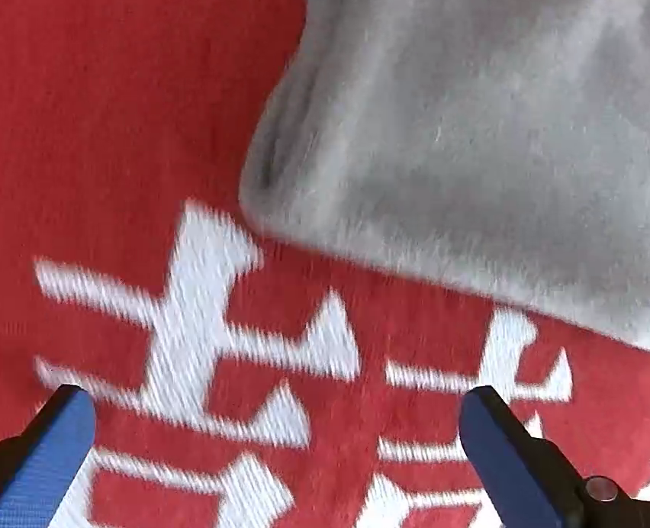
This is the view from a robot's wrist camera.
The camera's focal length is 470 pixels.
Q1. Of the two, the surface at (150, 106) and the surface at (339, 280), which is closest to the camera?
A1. The surface at (150, 106)

